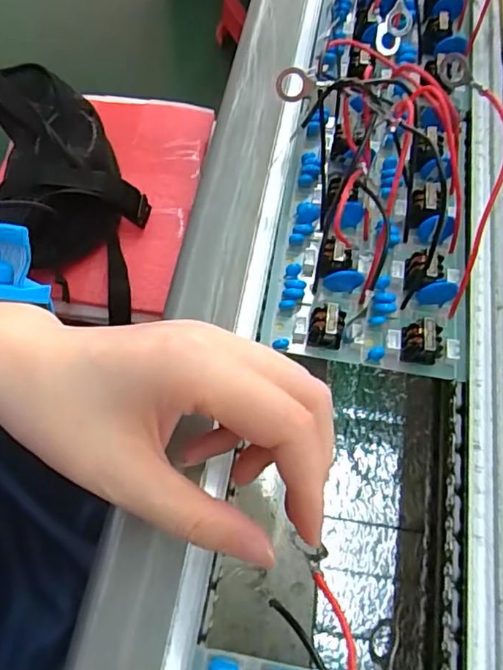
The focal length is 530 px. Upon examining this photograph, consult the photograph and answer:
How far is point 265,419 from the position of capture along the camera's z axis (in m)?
0.161

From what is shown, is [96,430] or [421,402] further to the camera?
[421,402]

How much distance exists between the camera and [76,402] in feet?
0.553

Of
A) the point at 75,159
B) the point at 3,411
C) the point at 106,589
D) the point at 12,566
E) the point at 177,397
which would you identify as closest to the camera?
the point at 177,397

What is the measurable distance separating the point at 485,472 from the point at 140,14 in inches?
70.73

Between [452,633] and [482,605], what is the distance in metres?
0.017

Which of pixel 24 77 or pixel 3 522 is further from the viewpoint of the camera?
pixel 24 77

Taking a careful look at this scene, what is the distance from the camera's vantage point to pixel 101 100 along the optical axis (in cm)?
68.3

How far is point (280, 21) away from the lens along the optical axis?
0.348 meters

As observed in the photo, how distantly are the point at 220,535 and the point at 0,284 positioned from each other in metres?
0.127

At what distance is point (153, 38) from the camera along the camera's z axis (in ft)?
5.293

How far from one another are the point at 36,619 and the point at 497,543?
288 millimetres

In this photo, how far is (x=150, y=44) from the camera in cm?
162.1

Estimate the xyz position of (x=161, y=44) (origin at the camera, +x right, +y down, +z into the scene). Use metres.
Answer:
(-0.278, -0.897, 1.604)

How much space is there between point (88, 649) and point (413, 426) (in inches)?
9.06

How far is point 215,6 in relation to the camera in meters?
1.499

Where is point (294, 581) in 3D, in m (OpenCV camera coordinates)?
(0.025, 0.146, 0.325)

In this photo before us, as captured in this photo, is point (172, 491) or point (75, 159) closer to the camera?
point (172, 491)

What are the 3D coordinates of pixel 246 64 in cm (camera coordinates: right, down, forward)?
(-0.3, -17.1, 33.2)

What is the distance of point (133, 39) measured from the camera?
1.638 meters

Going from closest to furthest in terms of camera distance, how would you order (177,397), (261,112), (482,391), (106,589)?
(177,397) → (106,589) → (482,391) → (261,112)

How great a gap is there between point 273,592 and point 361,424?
0.375 feet

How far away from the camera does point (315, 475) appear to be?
16.8 cm
